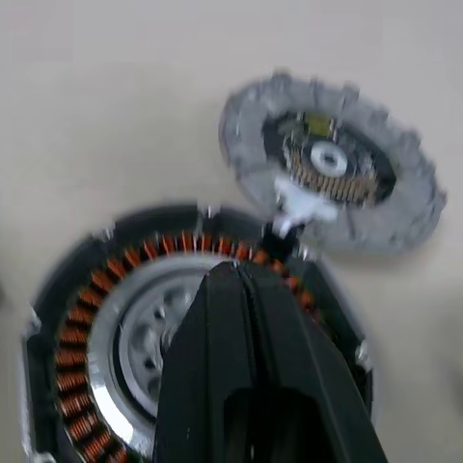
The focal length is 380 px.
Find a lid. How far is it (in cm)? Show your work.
Pixel: (313, 137)
Opposite edges: (227, 103), (436, 223)
Apparent size = √((436 − 227)² + (223 − 103)²) = 241 px
Physical size ≈ 8.9 cm
Depth = focal length × physical size ÷ apparent size = 380 × 8.9 ÷ 241 = 14.0 cm
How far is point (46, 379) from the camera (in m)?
0.094
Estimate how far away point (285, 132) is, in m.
0.151
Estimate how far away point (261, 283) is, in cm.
8.2
